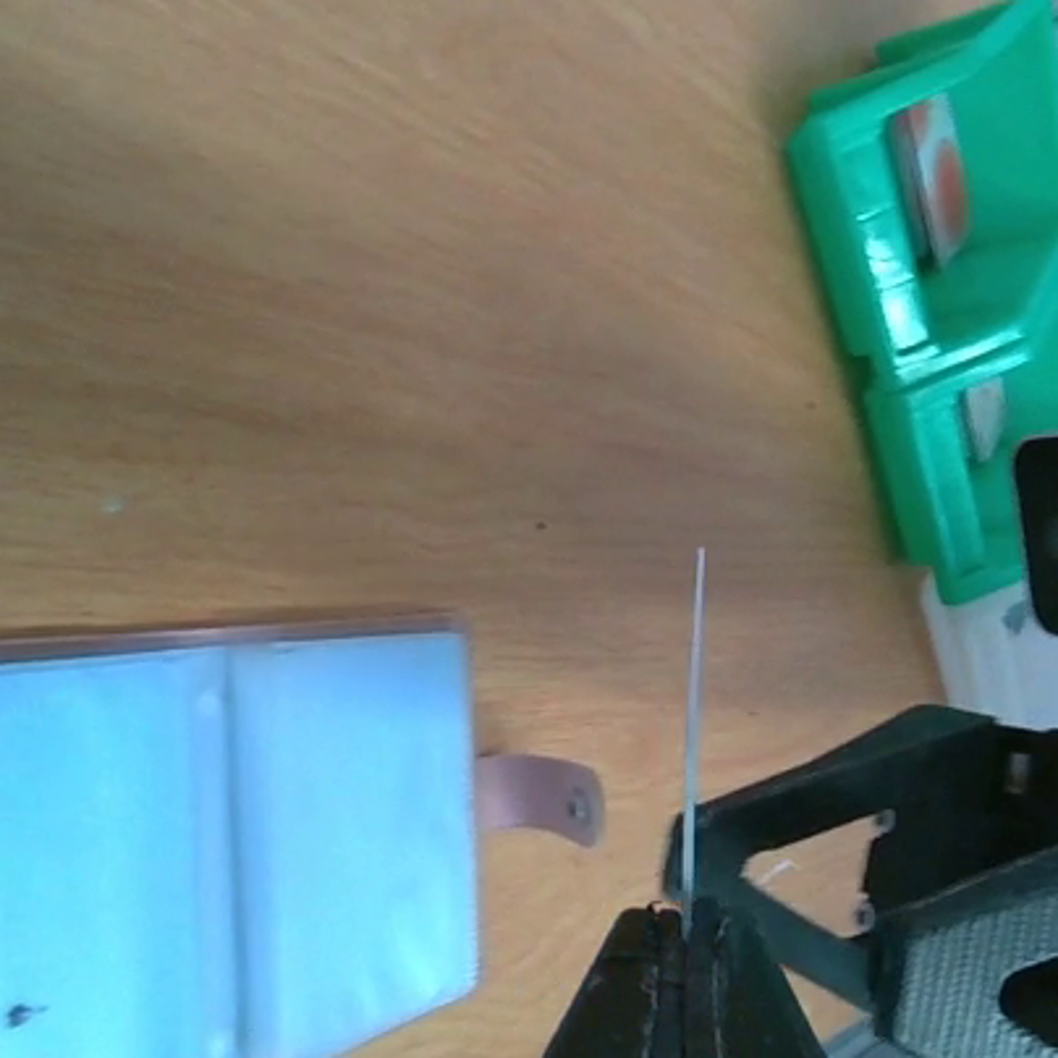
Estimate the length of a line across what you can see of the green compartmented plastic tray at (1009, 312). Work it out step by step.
True size ≈ 26.9 cm
Edges: (912, 35), (1004, 585)
Size in the image = sqrt((1004 - 912)^2 + (585 - 35)^2) = 558 px
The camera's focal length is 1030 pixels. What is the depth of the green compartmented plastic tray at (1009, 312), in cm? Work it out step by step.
Distance = focal length * true size / size in the image = 1030 * 26.9 / 558 = 49.7 cm
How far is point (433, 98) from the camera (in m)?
0.274
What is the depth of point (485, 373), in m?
0.289
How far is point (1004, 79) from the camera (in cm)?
50.9
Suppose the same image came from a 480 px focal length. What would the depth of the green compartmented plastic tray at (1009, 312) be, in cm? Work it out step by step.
Distance = focal length * true size / size in the image = 480 * 26.9 / 558 = 23.1 cm
